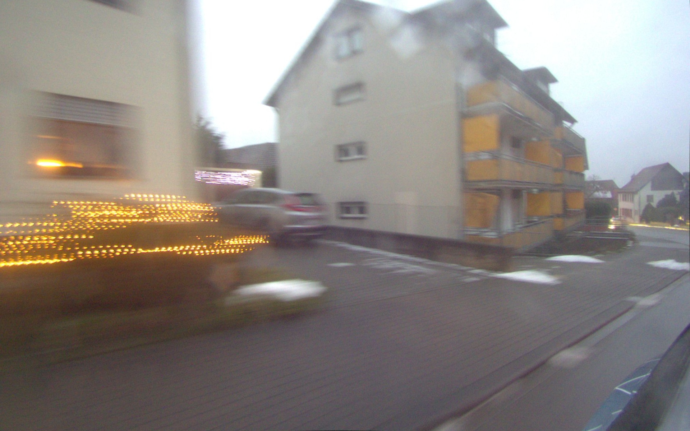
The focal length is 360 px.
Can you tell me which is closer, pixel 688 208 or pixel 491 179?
pixel 491 179

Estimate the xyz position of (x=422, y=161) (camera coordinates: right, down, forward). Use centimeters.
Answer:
(345, -204, 1508)

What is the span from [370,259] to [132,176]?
5315 millimetres

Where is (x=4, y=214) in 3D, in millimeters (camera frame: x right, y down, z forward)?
(-4805, 45, 5104)

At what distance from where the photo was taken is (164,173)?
21.7ft

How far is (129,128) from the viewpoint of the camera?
6.24m

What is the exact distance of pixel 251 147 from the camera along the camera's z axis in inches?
1808

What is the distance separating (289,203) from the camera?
1003cm

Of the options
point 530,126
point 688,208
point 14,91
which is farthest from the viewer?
point 688,208

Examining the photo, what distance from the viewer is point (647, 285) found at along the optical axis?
24.7 ft

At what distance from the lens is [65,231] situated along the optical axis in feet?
10.9

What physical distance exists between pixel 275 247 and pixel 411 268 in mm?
4086

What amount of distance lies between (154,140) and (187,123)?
0.72 metres

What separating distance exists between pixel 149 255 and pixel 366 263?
5.29 metres

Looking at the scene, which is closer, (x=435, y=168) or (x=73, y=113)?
(x=73, y=113)

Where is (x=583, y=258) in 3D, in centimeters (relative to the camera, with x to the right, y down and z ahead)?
(761, 141, 1116)

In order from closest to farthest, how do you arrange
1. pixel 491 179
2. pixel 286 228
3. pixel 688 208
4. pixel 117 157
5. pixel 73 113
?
1. pixel 73 113
2. pixel 117 157
3. pixel 286 228
4. pixel 491 179
5. pixel 688 208

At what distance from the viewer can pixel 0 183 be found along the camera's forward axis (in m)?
5.06

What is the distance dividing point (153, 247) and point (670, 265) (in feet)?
44.0

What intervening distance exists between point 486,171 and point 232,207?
30.9 ft

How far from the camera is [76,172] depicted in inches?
226

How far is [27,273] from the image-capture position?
3.31 meters
